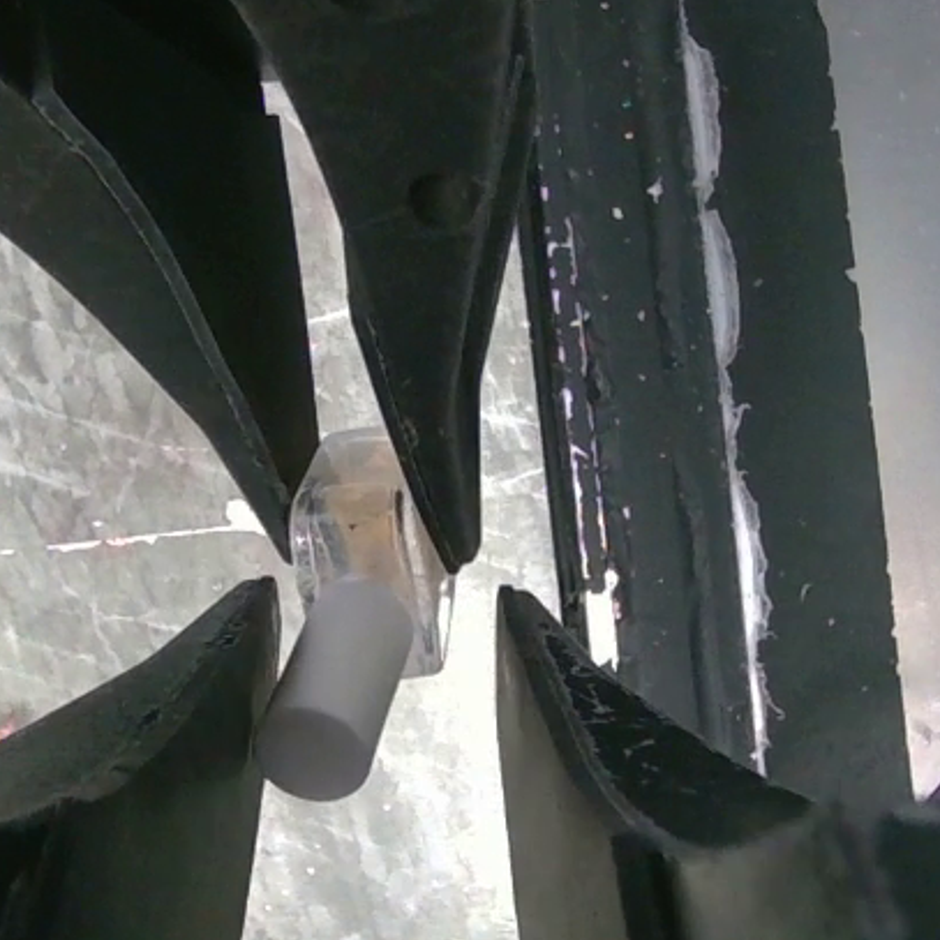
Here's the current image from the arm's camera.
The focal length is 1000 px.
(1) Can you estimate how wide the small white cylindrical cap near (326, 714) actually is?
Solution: around 0.014 meters
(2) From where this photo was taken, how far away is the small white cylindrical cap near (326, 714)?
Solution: around 0.122 meters
